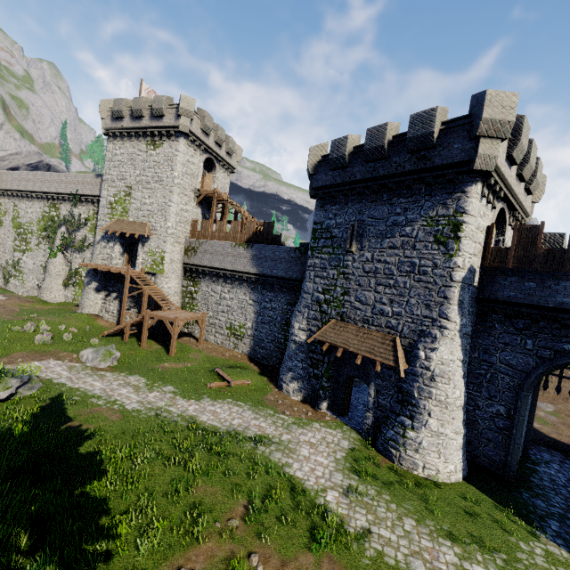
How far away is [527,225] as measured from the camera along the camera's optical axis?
43.8 feet

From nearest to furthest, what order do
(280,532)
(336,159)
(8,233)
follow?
(280,532) → (336,159) → (8,233)

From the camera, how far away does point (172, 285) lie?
2845 centimetres

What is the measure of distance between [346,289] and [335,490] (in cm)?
1014

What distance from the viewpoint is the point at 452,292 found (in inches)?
520

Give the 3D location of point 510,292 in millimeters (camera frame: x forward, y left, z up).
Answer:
(13820, -10948, -367)

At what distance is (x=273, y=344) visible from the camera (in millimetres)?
24172

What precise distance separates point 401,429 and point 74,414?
15812 millimetres

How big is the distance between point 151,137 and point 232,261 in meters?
15.6

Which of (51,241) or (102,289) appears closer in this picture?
(102,289)

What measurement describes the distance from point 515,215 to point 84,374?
28.5m

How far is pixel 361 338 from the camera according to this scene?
1596 centimetres

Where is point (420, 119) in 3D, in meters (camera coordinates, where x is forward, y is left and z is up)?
(13.91, -6.63, 8.07)

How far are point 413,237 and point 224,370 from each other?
15.9 metres

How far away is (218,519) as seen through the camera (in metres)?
9.23

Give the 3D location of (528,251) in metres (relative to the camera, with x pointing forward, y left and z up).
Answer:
(13.27, -11.34, 1.56)

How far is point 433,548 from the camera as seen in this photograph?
932cm

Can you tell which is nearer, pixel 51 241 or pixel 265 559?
pixel 265 559

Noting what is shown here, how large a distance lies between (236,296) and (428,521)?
20.5m

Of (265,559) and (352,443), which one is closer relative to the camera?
(265,559)

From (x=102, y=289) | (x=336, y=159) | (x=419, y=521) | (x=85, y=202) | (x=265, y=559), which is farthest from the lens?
(x=85, y=202)

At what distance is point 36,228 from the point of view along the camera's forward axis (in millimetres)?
38344

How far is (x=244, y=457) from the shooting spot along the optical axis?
12.5 metres
